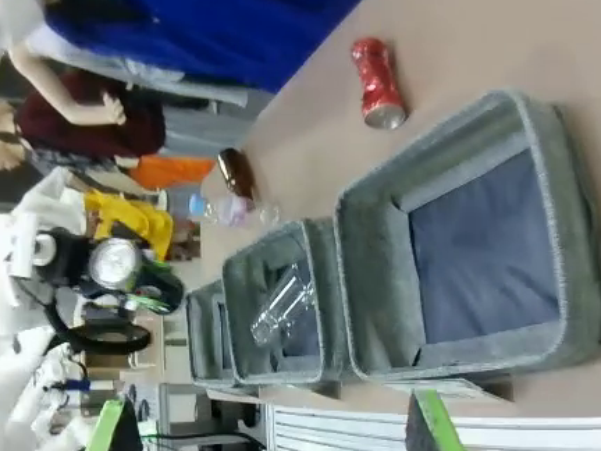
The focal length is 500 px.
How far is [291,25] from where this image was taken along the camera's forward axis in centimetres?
84.0

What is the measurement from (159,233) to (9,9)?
2033 mm

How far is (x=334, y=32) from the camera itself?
800 millimetres

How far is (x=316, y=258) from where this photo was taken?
0.645 meters

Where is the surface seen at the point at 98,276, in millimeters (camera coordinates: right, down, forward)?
(-238, 57, 558)

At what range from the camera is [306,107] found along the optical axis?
2.885ft

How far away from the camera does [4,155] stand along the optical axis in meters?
2.406

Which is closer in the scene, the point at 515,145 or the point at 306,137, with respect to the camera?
the point at 515,145

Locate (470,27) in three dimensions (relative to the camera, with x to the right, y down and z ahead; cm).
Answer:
(19.8, -23.1, 53.2)

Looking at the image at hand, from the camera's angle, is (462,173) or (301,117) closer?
(462,173)

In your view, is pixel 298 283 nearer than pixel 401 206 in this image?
No

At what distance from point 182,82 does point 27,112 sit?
38.13 inches

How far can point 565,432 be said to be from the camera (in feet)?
1.688

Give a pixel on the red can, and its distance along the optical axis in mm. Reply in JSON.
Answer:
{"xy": [377, 81], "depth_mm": 629}

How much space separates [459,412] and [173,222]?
2.467m

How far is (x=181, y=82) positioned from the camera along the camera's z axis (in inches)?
52.68

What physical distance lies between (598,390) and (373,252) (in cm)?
31.5

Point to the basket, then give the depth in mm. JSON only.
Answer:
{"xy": [447, 162], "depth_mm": 529}

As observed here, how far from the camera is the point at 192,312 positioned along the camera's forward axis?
114.1cm
